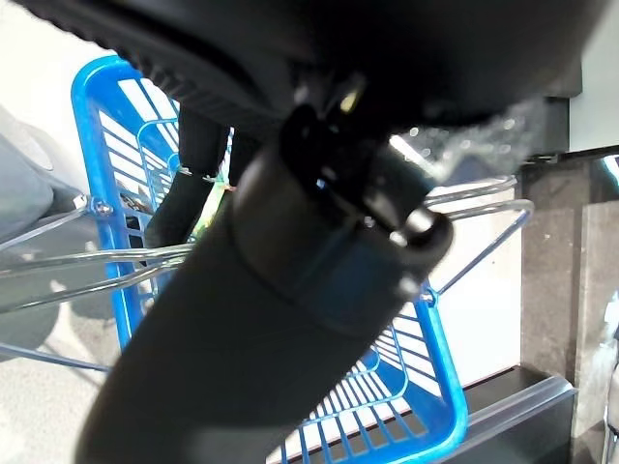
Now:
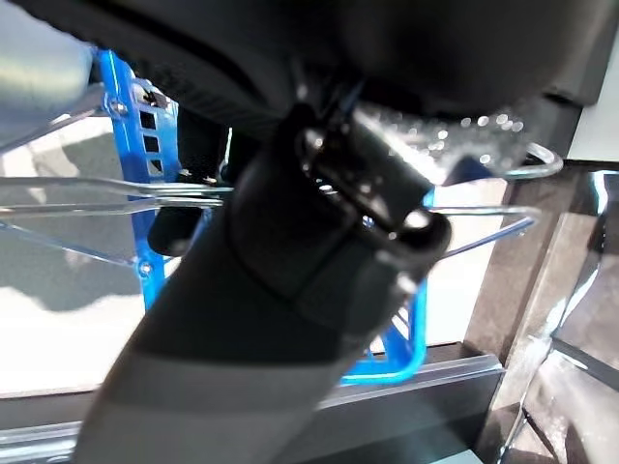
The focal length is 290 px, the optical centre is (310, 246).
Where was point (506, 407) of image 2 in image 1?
[590, 429]
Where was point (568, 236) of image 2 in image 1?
[598, 228]
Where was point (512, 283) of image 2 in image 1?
[554, 291]
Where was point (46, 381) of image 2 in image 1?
out of view
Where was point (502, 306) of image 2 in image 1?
[551, 318]
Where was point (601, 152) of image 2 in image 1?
[603, 138]
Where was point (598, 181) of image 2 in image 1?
[611, 165]
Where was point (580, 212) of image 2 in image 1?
[603, 200]
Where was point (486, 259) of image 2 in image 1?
[517, 271]
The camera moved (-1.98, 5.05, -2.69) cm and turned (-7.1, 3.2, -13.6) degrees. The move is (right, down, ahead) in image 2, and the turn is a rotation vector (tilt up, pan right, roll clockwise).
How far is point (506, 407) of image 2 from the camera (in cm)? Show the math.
Match in image 1: (590, 429)
Lens distortion: too large to triangulate
Estimated depth: about 84.7 cm
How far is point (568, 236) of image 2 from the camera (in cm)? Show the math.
Match in image 1: (598, 228)
Lens distortion: small
Without the rotation = (598, 228) rotated by (7.1, -3.2, 13.6) degrees = (568, 257)
Shift in y = 257 - 236 = 21 px
Pixels from centre = 257 - 246 = 11 px
Depth = (focal length * move down - pixels from centre * move ahead) / shift = (290 * 5.05 - 11 * (-2.69)) / 21 = (1464.5 - (-29.59)) / 21 = 1494.09 / 21 = 71.1 cm
